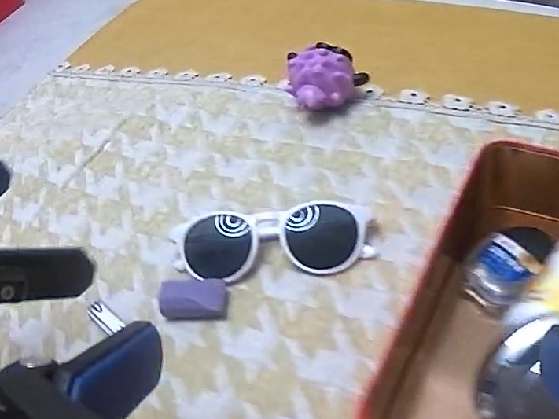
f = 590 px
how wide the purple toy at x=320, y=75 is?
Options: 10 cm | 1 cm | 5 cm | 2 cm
5 cm
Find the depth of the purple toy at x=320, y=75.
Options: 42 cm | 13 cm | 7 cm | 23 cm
42 cm
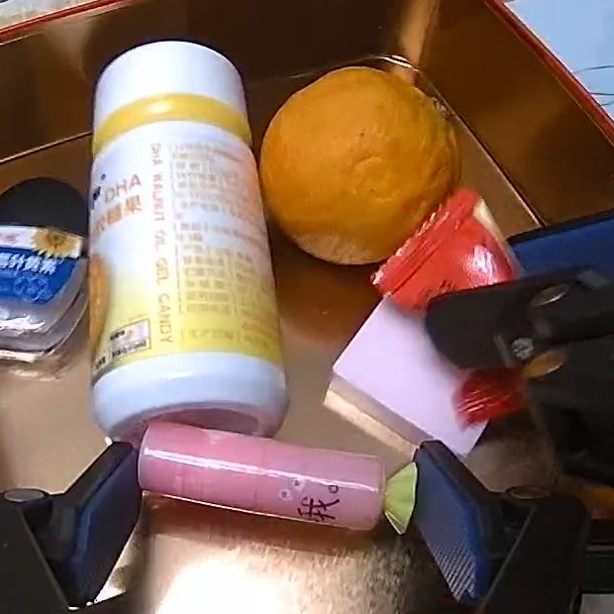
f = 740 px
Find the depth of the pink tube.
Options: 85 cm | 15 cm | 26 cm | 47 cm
15 cm
